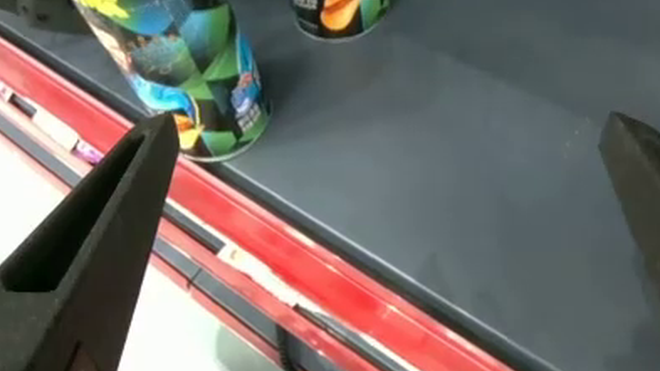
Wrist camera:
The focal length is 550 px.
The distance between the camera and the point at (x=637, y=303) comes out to 25.9 centimeters.
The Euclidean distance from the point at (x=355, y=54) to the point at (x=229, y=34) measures 11.3 centimeters.
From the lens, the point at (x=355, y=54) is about 35.8 centimeters away.
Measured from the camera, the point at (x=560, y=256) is 27.5 centimeters away.
